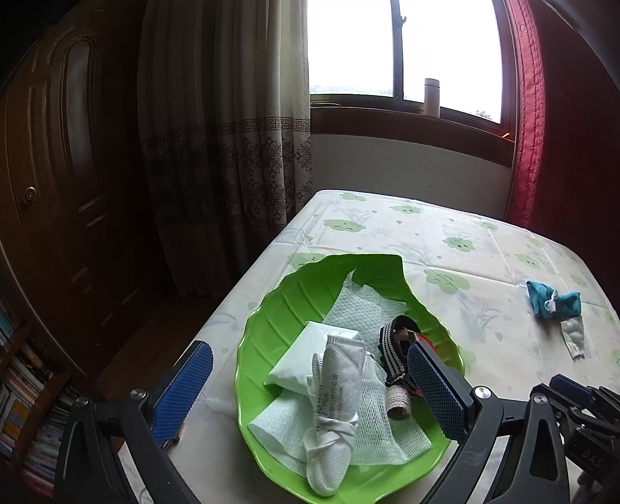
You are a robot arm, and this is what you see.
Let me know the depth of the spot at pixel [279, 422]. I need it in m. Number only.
0.131
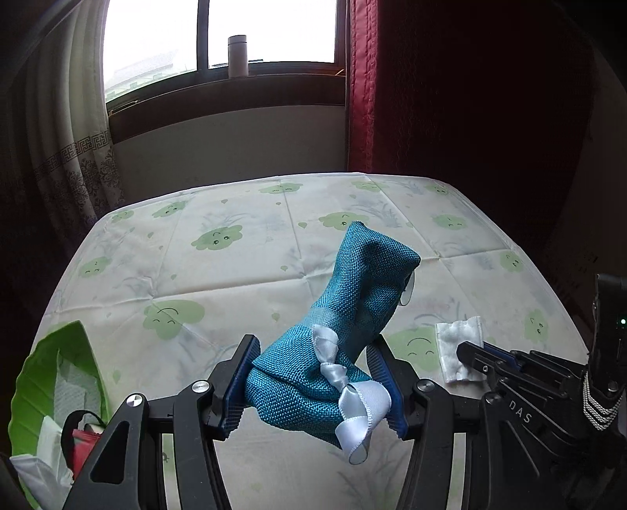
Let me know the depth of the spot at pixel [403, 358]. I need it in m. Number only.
0.182
